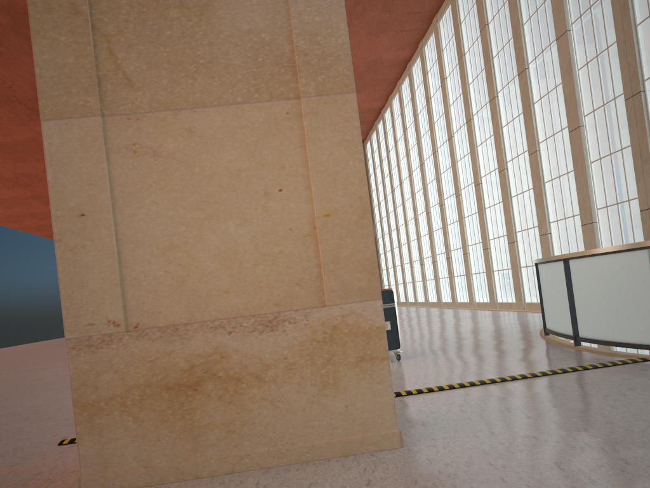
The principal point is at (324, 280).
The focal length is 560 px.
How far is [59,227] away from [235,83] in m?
2.17

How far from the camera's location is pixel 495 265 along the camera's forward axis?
1167 inches

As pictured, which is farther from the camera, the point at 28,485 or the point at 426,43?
the point at 426,43

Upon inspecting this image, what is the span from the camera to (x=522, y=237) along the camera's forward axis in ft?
85.8

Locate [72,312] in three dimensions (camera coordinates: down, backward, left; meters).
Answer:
(0.30, -5.26, 2.36)

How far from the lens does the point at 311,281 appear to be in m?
5.50

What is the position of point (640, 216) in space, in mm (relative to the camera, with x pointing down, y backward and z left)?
(-1992, -17539, -9860)

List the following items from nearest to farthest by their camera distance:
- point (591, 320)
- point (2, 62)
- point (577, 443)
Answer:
point (577, 443), point (591, 320), point (2, 62)

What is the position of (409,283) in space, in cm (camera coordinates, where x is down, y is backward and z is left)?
(19, -4874, -730)

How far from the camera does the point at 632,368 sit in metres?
7.90

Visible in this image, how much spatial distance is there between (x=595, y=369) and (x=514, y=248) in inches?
766

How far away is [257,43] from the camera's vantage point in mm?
5541

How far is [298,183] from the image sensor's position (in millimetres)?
5524

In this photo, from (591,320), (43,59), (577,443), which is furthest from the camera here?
(591,320)

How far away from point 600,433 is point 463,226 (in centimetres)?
2905

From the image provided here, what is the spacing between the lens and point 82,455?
17.1 feet

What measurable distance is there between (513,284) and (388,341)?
17910 millimetres

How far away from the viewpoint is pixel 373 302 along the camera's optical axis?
18.1 feet

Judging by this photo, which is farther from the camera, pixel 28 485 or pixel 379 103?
pixel 379 103

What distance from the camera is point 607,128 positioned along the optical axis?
18846mm

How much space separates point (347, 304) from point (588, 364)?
5.10 meters

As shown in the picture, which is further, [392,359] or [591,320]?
[392,359]

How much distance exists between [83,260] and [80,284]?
0.73 ft
